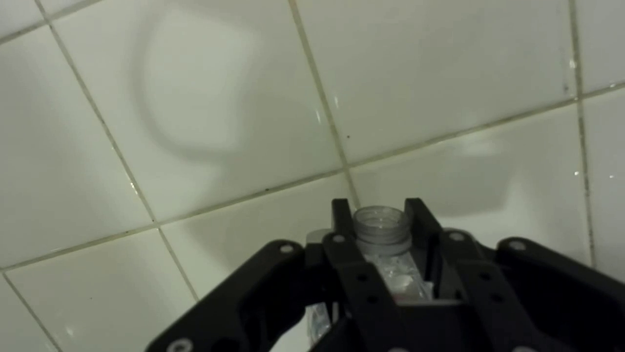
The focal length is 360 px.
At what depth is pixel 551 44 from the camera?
15.4 centimetres

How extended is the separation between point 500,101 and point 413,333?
0.126 metres

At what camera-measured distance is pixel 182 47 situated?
168 millimetres

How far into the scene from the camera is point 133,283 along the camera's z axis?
21.8cm

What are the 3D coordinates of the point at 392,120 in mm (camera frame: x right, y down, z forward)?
(37, -28, 171)

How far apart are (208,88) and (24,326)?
0.212 metres

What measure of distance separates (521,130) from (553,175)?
2.9cm

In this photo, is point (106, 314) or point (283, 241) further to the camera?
point (106, 314)

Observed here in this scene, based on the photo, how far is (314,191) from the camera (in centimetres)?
18.6

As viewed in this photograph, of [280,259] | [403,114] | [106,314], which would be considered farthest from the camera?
[106,314]

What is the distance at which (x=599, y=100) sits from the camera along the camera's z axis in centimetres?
16.0

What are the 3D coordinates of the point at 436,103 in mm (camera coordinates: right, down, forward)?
(57, -35, 167)

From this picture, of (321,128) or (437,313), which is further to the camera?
(321,128)

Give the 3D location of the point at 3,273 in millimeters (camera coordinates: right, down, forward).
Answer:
(-196, 60, 226)

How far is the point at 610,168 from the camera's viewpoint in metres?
0.170

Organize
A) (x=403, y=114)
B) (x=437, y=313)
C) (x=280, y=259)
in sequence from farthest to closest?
1. (x=403, y=114)
2. (x=280, y=259)
3. (x=437, y=313)

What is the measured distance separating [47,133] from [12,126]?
0.019 m

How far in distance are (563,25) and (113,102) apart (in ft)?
0.690

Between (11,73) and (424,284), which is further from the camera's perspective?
(11,73)

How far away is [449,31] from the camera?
0.156 meters

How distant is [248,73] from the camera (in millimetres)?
169

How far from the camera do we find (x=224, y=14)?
161 mm

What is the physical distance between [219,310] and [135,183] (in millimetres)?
130
